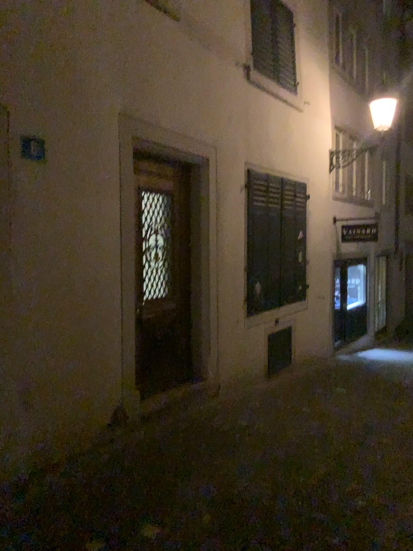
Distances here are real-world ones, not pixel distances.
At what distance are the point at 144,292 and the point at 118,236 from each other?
0.92 metres

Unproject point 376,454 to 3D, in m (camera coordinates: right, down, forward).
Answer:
(1.47, 1.59, 3.94)

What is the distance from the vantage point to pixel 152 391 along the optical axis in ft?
15.9

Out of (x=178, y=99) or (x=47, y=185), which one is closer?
(x=47, y=185)

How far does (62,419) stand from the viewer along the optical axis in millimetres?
3592

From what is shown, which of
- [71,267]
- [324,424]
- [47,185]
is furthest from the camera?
[324,424]

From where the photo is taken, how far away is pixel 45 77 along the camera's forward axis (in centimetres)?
331

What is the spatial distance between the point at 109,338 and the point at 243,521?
1881mm

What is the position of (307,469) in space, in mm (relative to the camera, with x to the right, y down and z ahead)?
(841, 1646, 3770)

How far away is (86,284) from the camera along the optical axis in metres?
3.78

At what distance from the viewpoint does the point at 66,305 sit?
11.7 ft

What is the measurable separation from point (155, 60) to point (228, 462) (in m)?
3.72

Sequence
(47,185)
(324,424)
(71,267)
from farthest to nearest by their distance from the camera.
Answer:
(324,424)
(71,267)
(47,185)

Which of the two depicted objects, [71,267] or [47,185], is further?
[71,267]

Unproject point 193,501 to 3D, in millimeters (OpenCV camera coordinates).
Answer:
(-83, 1597, 3150)

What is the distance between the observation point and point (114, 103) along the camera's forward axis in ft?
13.1

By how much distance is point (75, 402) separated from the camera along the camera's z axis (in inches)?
146

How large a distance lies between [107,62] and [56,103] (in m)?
0.76

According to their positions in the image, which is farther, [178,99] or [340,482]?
[178,99]

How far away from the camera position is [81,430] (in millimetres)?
3787

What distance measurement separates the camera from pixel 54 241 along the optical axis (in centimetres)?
343

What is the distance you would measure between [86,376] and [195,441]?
1.17m

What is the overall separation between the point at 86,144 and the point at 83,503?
2.67m
